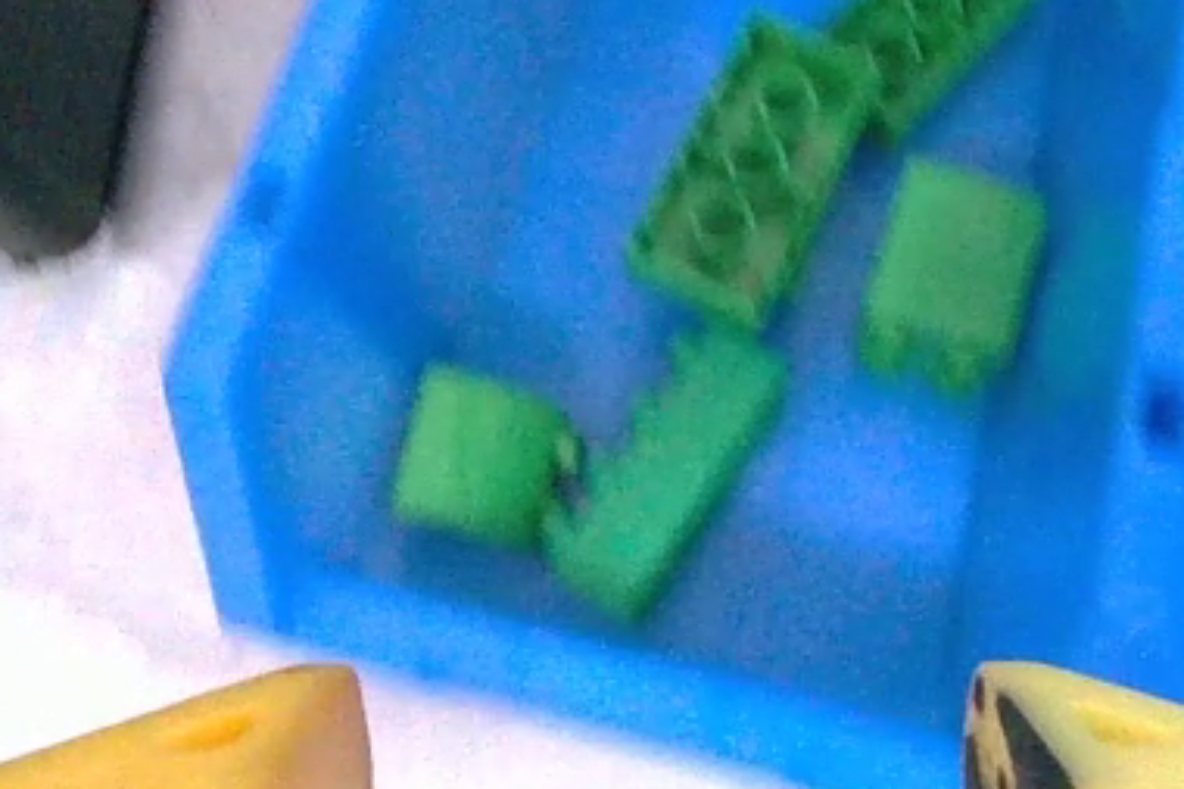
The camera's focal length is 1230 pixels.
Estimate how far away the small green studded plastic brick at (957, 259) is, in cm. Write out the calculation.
Real size ≈ 4.6 cm
Edge pixels: (925, 374), (981, 177)
Size in pixels = sqrt((981 - 925)^2 + (374 - 177)^2) = 205 px
Depth = focal length * real size / size in pixels = 1230 * 4.6 / 205 = 27.6 cm
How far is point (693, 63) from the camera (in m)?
0.321
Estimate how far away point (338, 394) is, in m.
0.231
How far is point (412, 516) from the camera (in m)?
0.276
